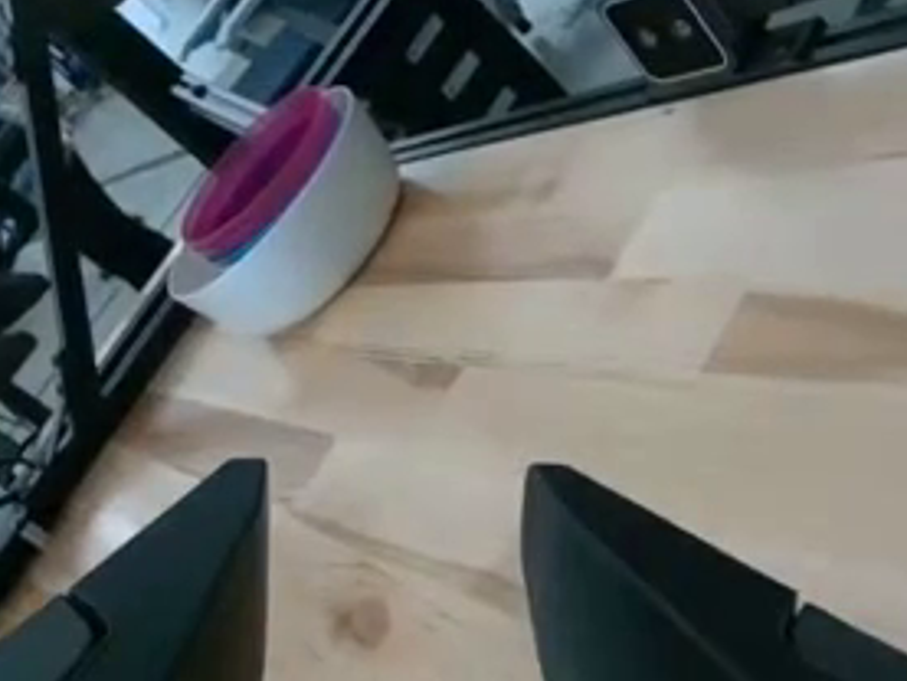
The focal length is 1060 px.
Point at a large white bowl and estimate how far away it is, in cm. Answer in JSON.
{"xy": [257, 296], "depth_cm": 60.0}
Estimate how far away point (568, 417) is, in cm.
35.8
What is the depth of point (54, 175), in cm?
76.8
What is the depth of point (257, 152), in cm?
68.4
